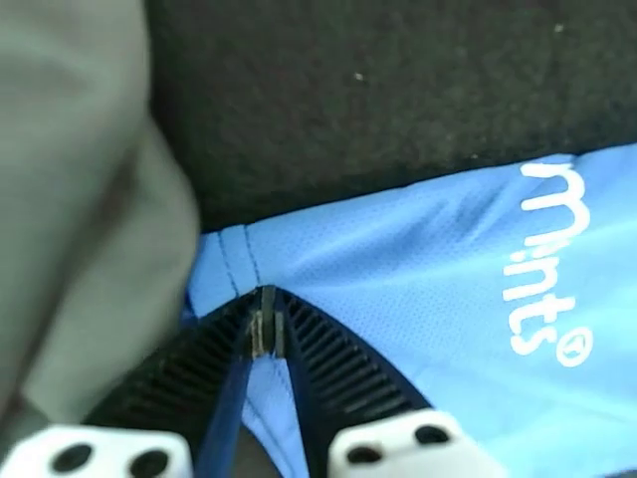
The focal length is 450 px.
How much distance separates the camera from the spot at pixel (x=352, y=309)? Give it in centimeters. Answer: Approx. 13.8 cm
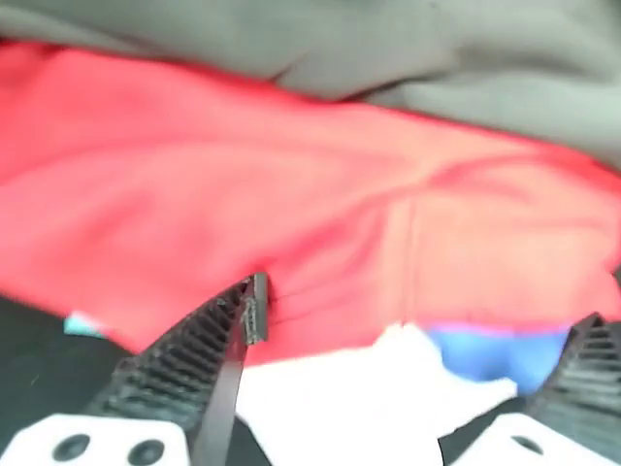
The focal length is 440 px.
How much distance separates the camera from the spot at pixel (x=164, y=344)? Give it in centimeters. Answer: Approx. 9.6 cm
